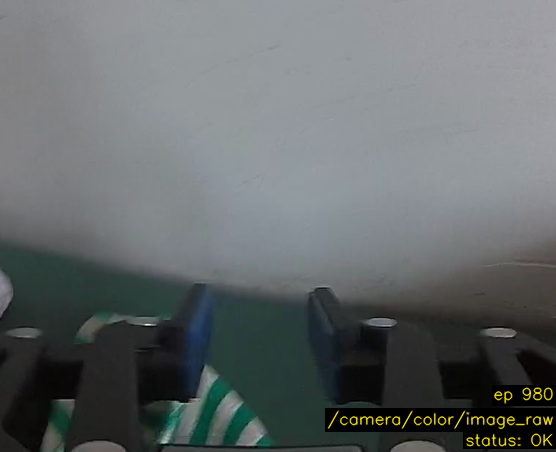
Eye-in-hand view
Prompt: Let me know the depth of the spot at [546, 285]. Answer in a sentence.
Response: The camera is 25.8 centimetres from the spot at [546, 285].

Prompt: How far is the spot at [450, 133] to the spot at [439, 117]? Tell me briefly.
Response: approx 0.9 centimetres

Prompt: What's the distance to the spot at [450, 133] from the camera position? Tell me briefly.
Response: Maybe 22.4 centimetres.

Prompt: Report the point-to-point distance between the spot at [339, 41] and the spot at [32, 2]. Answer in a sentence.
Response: They're about 14.4 centimetres apart.

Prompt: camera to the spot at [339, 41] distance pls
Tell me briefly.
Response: Roughly 20.8 centimetres.

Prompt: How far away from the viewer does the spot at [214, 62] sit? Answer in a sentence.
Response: It's roughly 22.5 centimetres from the lens.

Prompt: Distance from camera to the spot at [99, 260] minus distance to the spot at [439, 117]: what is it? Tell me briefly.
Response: 9.5 centimetres behind.

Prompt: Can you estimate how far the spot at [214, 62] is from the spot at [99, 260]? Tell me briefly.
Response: About 15.2 centimetres apart.

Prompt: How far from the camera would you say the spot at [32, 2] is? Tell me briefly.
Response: Somewhere near 22.1 centimetres.

